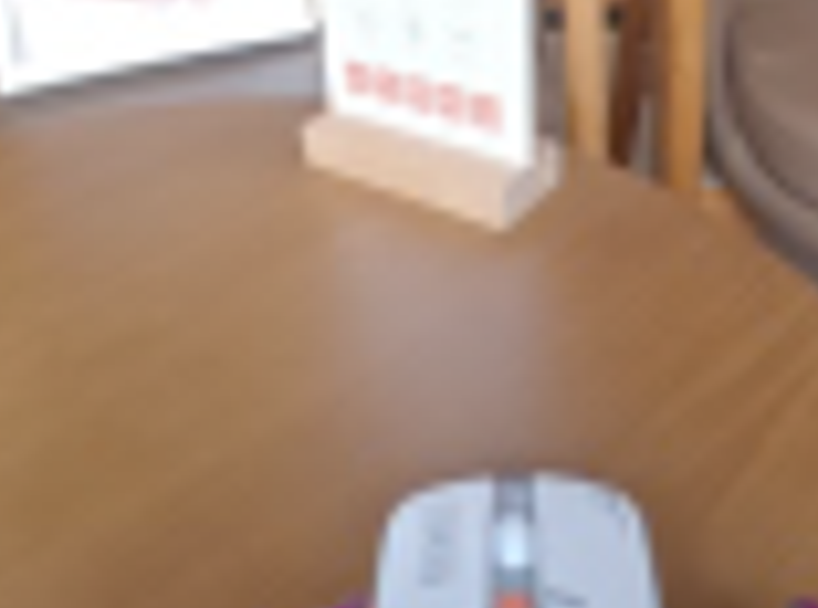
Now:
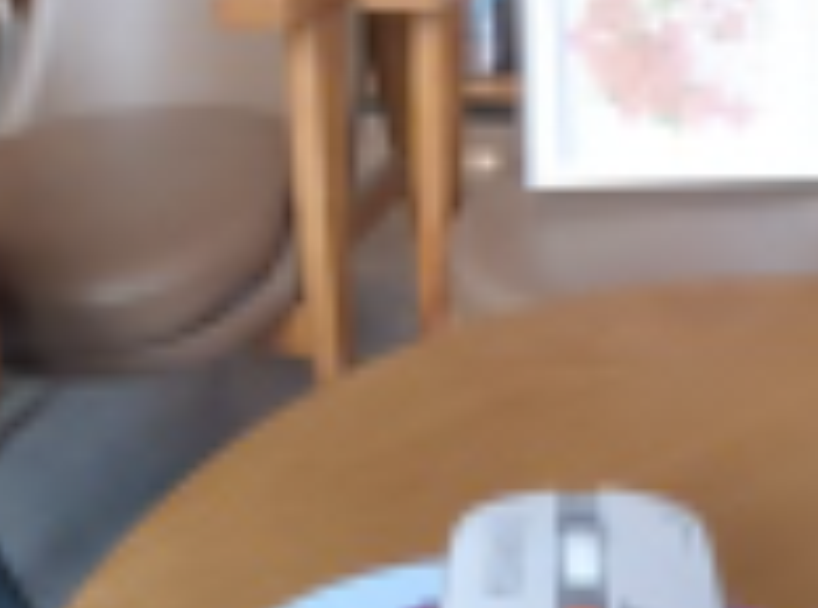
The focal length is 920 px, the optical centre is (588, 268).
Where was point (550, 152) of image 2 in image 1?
[7, 58]
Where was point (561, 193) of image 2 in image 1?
[22, 96]
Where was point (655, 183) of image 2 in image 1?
[114, 70]
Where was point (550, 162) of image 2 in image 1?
[8, 68]
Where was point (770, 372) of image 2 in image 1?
[7, 204]
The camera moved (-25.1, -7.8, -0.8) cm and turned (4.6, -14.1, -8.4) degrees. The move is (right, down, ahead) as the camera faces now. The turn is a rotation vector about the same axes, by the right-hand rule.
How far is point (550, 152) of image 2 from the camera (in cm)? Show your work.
Match in image 1: (7, 58)
Lens distortion: too large to triangulate
Estimated depth ≈ 76.1 cm
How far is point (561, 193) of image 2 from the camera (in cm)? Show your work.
Match in image 1: (22, 96)
Lens distortion: too large to triangulate
Estimated depth ≈ 77.0 cm
